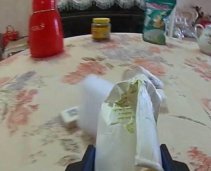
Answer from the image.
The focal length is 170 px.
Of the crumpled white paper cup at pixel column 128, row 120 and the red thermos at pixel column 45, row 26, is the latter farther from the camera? yes
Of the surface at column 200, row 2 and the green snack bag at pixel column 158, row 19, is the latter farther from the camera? no
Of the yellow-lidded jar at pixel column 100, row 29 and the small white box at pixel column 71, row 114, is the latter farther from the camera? no
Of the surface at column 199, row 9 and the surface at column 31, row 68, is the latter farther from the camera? no
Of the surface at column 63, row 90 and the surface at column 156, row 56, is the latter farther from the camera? yes
